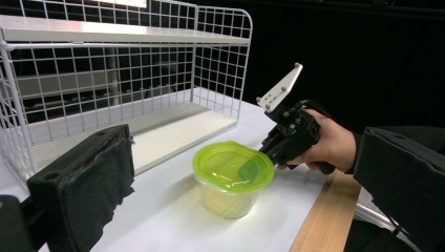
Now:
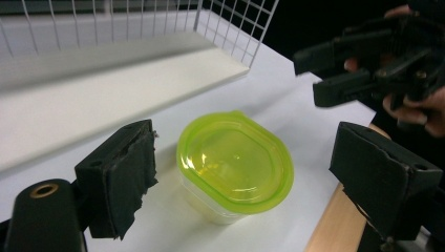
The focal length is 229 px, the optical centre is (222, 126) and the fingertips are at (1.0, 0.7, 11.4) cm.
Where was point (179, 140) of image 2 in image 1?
[192, 162]
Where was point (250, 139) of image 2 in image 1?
[241, 155]
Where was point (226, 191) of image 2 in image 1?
[229, 183]
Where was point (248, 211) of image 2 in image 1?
[247, 191]
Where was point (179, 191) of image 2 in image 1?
[199, 201]
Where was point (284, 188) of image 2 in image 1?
[269, 176]
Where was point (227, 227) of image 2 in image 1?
[238, 219]
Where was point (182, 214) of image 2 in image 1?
[203, 215]
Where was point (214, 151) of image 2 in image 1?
[218, 165]
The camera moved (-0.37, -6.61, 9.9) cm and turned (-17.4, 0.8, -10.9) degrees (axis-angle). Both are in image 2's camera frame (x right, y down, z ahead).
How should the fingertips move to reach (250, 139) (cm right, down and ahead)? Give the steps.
Same point in image 1: (241, 155)
Lens distortion: small
Without the rotation = (241, 155) rotated by (17.4, -0.8, 10.9) degrees = (239, 88)
Shift in y = 88 - 139 = -51 px
Pixels from centre = 88 - 126 = -38 px
Depth = (focal length * move down - pixels from centre * move ahead) / shift = (229 * (-6.61) - (-38) * 9.9) / (-51) = (-1513.69 - (-376.2)) / (-51) = -1137.49 / (-51) = 22.3 cm
Right of the camera = (x - centre x) * depth / focal length = (250 - 222) * 22.3 / 229 = 2.7 cm
Down from the camera = (y - centre y) * depth / focal length = (139 - 126) * 22.3 / 229 = 1.3 cm
Offset = (right, down, depth) - fingertips = (2.7, 1.3, 22.3) - (1.0, 0.7, 11.4) = (1.7, 0.6, 10.9) cm
Between the fingers? no
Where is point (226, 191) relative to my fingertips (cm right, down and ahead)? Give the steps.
Same point in image 1: (229, 183)
Lens distortion: small
Without the rotation = (229, 183) rotated by (17.4, -0.8, 10.9) degrees = (222, 113)
Shift in y = 113 - 191 = -78 px
Pixels from centre = 113 - 126 = -13 px
Depth = (focal length * move down - pixels from centre * move ahead) / shift = (229 * (-6.61) - (-13) * 9.9) / (-78) = (-1513.69 - (-128.7)) / (-78) = -1384.99 / (-78) = 17.8 cm
Right of the camera = (x - centre x) * depth / focal length = (226 - 222) * 17.8 / 229 = 0.3 cm
Down from the camera = (y - centre y) * depth / focal length = (191 - 126) * 17.8 / 229 = 5.1 cm
Offset = (right, down, depth) - fingertips = (0.3, 5.1, 17.8) - (1.0, 0.7, 11.4) = (-0.7, 4.4, 6.4) cm
Between the fingers? no
